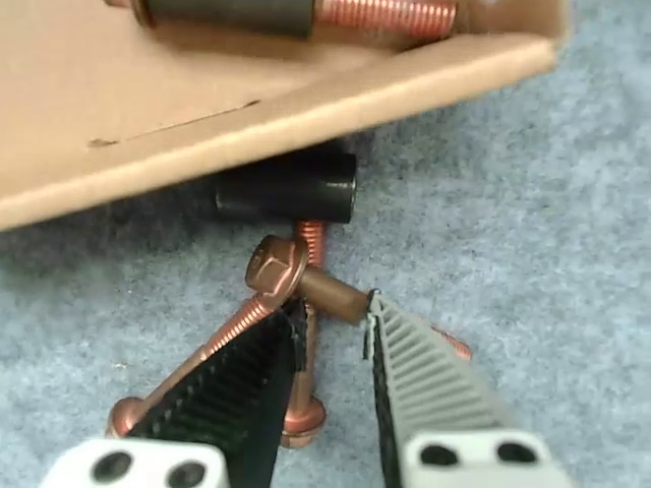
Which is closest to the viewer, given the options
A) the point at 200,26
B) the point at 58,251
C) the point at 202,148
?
the point at 202,148

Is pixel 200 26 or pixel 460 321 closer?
pixel 200 26

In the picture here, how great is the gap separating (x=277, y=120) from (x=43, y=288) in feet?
0.362

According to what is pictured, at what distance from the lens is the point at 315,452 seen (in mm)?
163

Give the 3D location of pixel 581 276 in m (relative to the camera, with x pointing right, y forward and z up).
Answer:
(0.074, 0.133, -0.009)

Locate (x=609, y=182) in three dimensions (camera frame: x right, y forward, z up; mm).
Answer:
(76, 123, 16)

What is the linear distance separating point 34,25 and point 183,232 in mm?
61

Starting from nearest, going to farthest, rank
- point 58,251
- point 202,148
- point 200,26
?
point 202,148
point 200,26
point 58,251

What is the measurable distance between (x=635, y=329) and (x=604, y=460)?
0.054 meters

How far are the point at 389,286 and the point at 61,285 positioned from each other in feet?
0.325

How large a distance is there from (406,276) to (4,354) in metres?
0.132

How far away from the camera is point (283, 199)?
0.113 metres

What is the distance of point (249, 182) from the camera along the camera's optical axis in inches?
4.37

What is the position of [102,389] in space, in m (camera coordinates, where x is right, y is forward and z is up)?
(-0.075, 0.155, -0.049)

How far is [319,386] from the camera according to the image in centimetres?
15.2

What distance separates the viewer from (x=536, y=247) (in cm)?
13.0

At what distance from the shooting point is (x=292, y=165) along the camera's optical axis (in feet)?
0.363

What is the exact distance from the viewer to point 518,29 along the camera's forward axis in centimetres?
7.2

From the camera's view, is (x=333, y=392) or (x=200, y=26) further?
(x=333, y=392)

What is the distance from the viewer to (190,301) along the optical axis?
0.141 metres

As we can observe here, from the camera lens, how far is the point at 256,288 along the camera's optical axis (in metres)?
0.126

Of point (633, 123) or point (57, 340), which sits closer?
point (633, 123)
